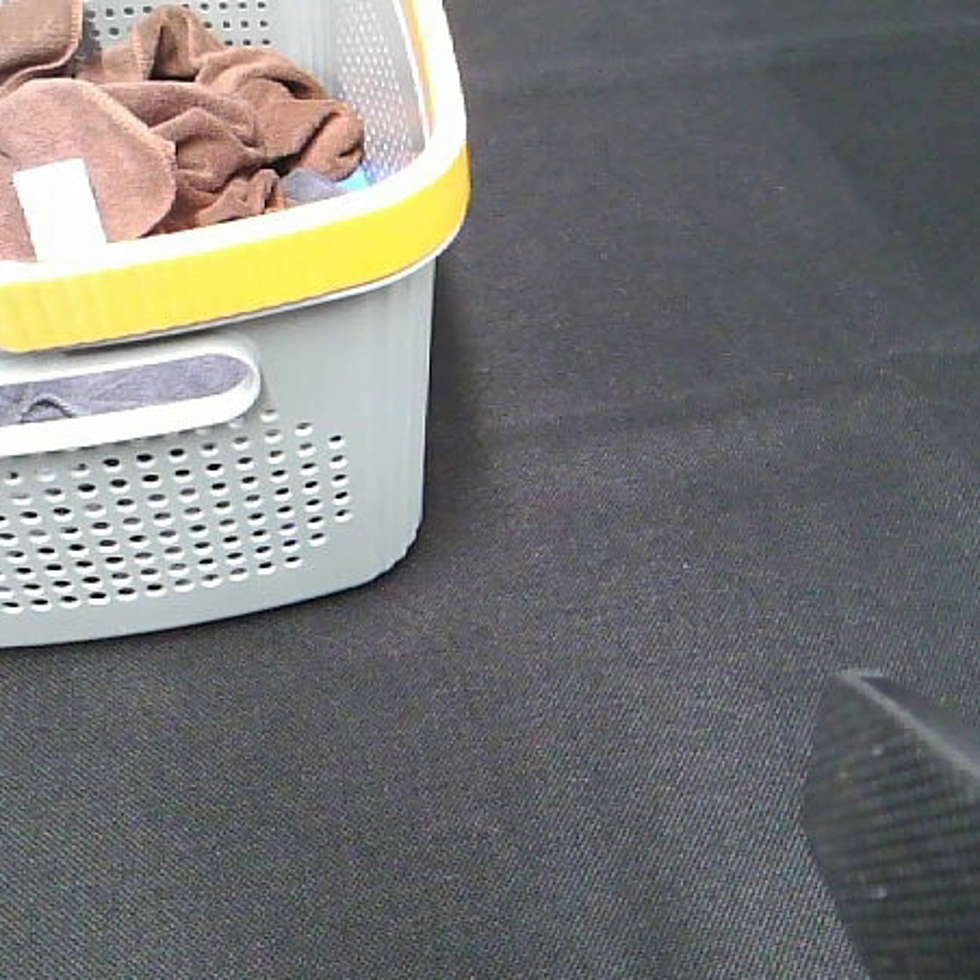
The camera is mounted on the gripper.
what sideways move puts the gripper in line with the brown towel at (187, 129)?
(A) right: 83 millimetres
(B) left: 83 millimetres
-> B
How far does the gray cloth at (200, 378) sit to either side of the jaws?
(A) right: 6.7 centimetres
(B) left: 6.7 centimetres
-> B
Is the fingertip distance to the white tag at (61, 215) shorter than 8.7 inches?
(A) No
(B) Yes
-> A
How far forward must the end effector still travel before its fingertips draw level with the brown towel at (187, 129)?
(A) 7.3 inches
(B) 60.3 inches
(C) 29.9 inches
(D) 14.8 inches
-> D
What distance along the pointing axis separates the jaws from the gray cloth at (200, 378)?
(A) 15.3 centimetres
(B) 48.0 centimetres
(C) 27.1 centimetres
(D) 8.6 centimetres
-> C
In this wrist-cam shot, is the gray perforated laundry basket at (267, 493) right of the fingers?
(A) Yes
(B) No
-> B
